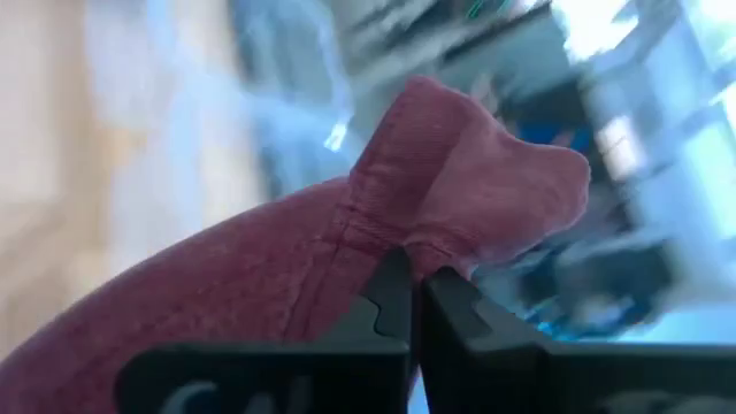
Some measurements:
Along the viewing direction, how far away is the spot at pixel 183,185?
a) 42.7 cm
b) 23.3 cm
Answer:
a) 42.7 cm
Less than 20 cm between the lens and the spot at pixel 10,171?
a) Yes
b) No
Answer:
b) No
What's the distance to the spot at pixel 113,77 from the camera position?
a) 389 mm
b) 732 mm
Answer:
a) 389 mm
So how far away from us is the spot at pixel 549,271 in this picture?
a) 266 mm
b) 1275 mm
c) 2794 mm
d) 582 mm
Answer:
c) 2794 mm
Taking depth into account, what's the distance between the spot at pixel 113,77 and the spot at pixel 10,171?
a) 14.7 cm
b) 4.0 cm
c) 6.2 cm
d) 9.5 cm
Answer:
a) 14.7 cm
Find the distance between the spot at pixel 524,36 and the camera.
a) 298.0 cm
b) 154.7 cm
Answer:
a) 298.0 cm
